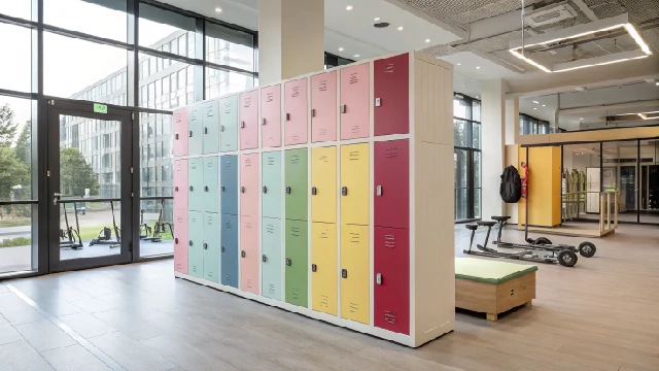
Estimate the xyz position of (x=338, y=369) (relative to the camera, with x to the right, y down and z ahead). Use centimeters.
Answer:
(6, 129, 303)

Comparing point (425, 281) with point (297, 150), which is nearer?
point (425, 281)

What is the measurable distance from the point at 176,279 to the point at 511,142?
36.0ft

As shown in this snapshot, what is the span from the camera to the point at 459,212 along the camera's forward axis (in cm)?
1402

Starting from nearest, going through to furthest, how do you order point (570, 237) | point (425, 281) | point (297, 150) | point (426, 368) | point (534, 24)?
1. point (426, 368)
2. point (425, 281)
3. point (297, 150)
4. point (534, 24)
5. point (570, 237)

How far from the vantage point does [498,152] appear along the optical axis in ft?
41.3

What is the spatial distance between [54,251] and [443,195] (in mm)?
5702

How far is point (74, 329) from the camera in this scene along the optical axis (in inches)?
153

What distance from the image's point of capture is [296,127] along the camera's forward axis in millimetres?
4520

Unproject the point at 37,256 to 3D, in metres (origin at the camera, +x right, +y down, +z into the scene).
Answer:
(-4.19, 1.01, 6.21)

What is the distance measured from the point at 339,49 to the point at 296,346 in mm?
7480

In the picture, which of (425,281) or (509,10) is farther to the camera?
(509,10)

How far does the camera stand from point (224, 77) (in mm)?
8328

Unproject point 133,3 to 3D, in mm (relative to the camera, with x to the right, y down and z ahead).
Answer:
(-3203, -2967, 7062)

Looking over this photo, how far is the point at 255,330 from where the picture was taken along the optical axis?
3.87 meters

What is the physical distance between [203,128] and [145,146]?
7.48ft

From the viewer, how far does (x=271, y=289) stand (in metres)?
4.69

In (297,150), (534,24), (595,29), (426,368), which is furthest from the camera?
(534,24)

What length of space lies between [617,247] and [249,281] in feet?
24.1

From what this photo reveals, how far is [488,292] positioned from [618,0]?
5659mm

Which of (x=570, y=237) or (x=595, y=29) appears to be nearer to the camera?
(x=595, y=29)

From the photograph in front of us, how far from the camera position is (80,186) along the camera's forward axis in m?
6.73

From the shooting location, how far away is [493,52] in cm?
971
